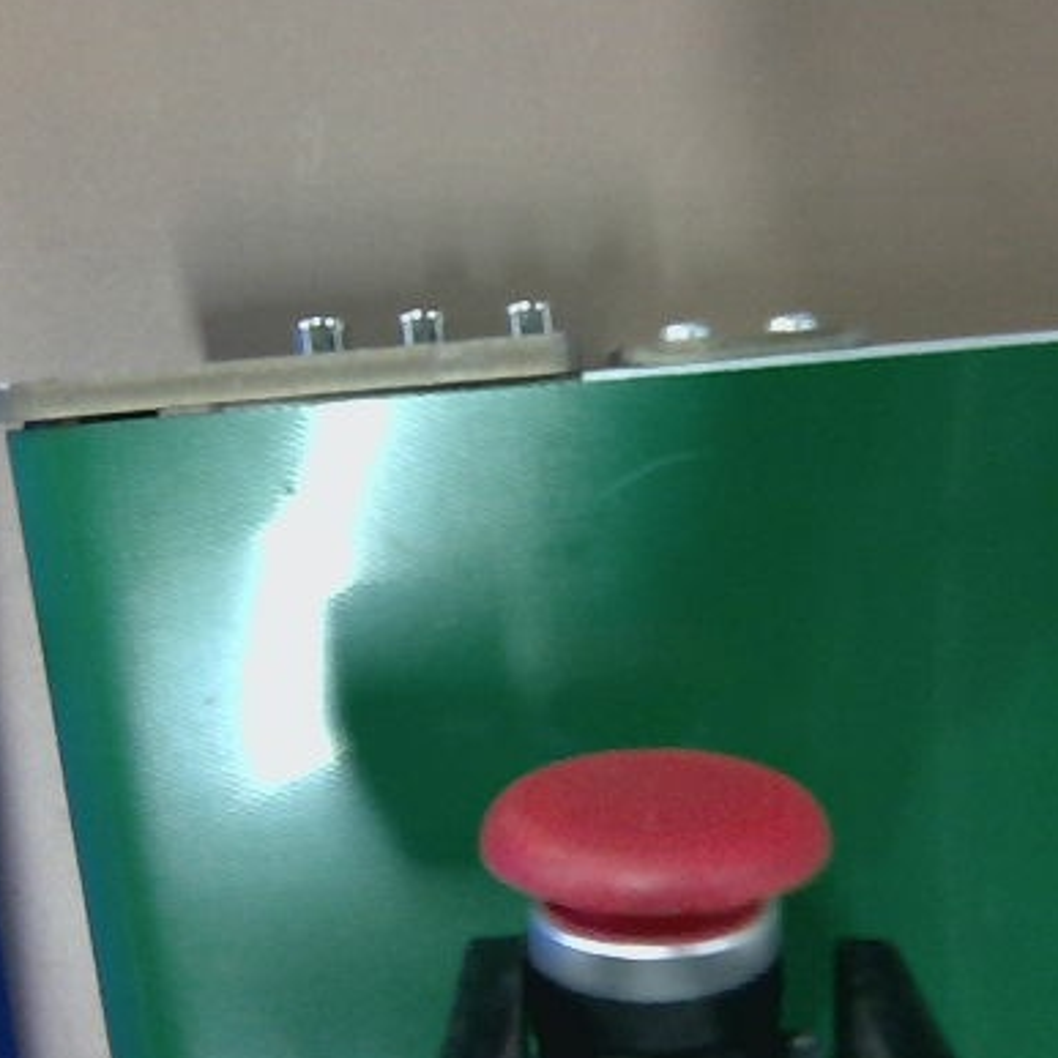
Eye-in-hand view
Determine the physical width of the red button near 662,846.

About 41 mm.

Please report the distance between the lens and the red button near 662,846.

About 143 mm.

